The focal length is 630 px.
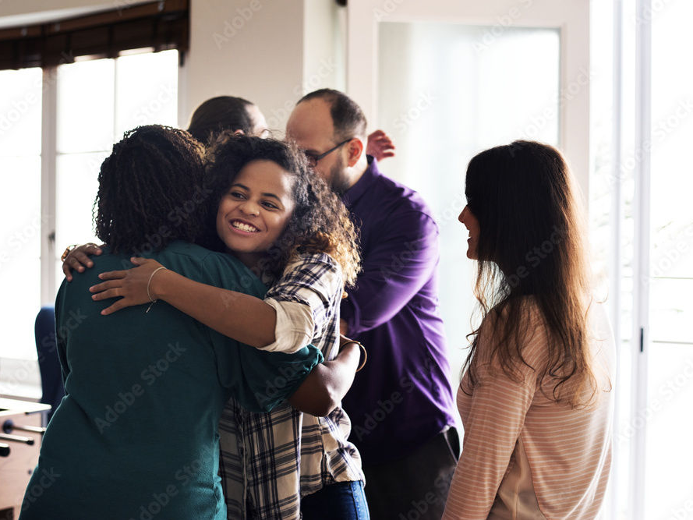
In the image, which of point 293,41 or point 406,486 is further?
point 293,41

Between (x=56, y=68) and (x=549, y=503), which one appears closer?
(x=549, y=503)

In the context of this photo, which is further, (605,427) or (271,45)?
(271,45)

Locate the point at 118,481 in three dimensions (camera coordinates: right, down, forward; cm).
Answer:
(-34, 33, 94)

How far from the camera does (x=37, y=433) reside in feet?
5.95

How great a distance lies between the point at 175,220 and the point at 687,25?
2.33 meters

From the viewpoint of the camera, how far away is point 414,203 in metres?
1.73

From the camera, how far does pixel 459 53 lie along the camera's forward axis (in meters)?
2.46

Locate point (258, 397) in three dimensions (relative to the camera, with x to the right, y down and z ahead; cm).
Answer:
(-14, 22, 102)

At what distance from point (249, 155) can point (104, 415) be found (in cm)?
55

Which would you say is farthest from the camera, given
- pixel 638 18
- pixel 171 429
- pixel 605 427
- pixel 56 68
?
pixel 56 68

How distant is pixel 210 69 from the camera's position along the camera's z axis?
2903 mm

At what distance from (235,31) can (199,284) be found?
2.16 meters

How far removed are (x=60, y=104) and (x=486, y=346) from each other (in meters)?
3.38

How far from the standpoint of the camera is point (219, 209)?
3.95ft

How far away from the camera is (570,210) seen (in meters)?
1.17

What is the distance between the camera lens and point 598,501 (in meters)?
1.18

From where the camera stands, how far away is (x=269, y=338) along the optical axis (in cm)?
96

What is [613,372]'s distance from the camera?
117 cm

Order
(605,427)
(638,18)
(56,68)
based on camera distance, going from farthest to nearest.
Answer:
(56,68)
(638,18)
(605,427)

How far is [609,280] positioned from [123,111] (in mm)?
2699

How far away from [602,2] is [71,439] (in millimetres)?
2645

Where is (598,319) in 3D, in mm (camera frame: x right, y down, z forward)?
(470, 111, 1176)
